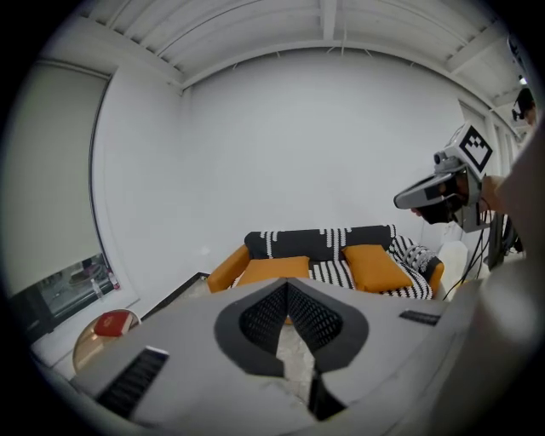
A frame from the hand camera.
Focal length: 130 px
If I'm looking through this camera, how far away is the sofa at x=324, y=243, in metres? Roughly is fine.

1.14 m

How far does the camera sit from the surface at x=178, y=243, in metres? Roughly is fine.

1.29 m

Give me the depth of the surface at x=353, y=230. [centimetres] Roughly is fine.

110 cm

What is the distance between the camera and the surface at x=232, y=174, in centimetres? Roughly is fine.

123 cm

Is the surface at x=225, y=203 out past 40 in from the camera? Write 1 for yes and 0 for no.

1

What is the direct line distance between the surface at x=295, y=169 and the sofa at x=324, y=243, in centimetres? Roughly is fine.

73 cm

